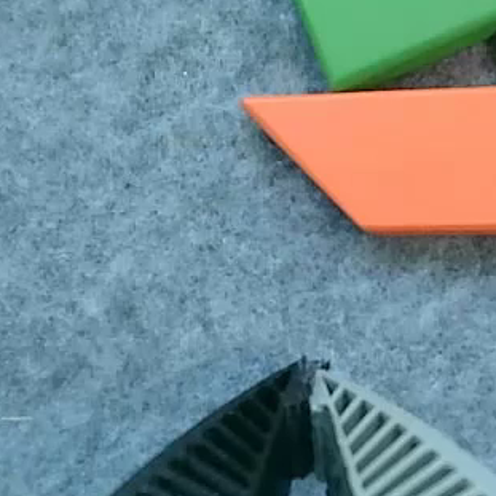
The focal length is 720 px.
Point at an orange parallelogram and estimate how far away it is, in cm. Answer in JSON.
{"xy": [460, 160], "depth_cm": 12.4}
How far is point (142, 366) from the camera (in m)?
0.14
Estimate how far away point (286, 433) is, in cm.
11.5
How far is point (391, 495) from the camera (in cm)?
9.4
